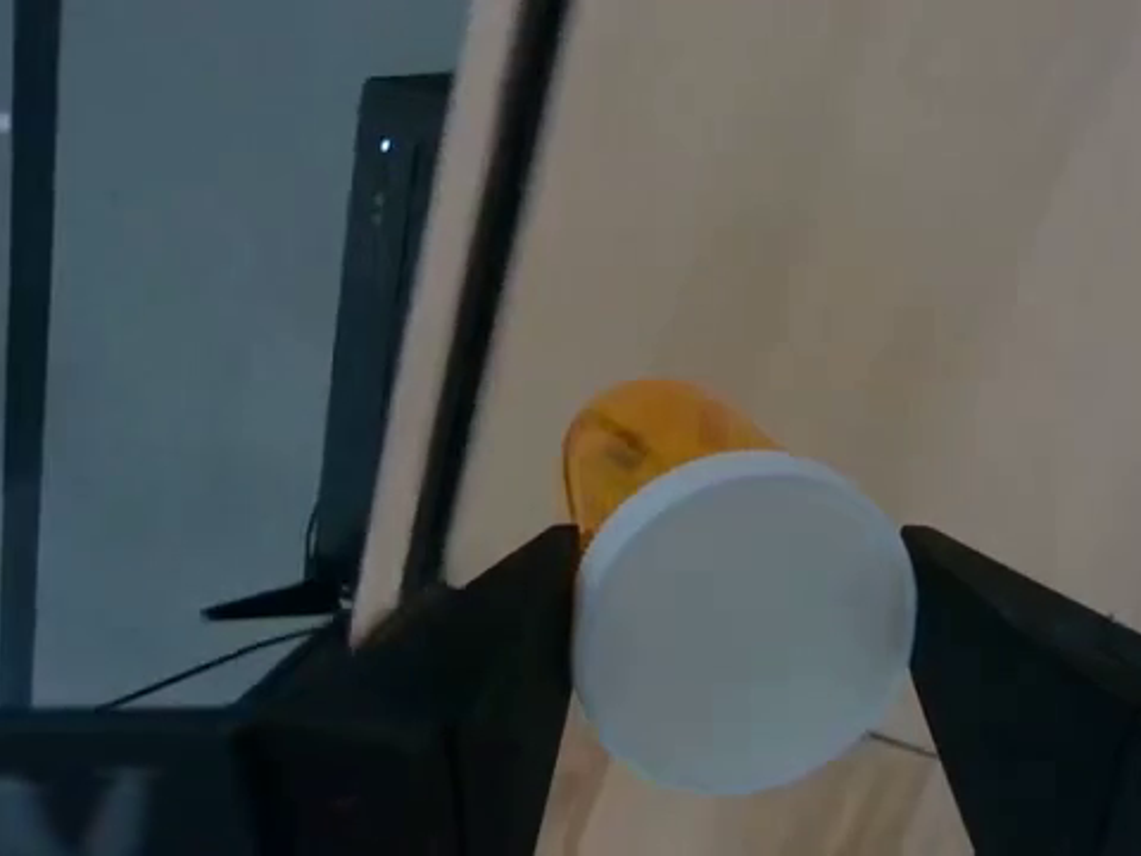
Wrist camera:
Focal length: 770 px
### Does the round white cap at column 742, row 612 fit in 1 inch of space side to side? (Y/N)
N

